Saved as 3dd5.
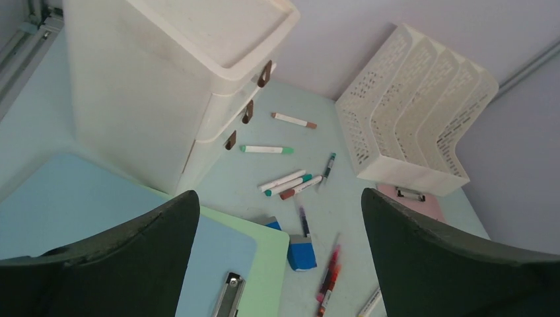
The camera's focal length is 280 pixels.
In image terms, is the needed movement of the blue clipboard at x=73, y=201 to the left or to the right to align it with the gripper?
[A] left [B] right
[B]
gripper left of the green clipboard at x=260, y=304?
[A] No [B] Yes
[A]
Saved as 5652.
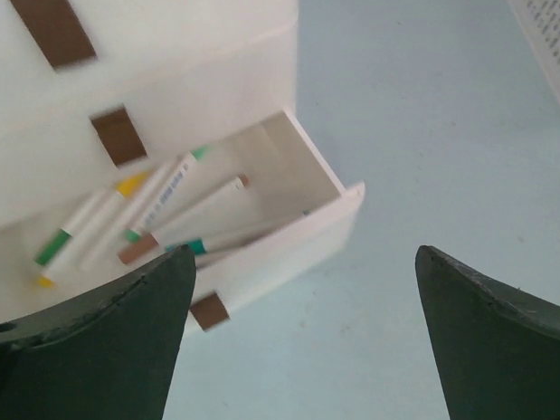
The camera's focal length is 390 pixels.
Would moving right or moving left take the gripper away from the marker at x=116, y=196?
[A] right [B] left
[A]
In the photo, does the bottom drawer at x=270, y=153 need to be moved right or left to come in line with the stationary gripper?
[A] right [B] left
[A]
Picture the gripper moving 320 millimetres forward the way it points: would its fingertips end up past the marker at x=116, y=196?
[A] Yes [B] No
[A]
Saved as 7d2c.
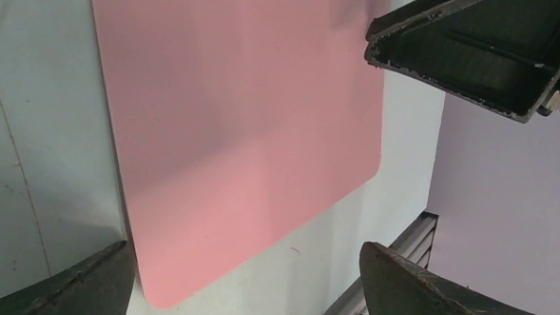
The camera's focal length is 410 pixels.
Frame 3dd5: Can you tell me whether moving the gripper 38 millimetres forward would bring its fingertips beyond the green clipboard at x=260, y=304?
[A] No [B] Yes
[B]
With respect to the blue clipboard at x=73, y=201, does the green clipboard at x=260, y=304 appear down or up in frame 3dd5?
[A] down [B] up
[A]
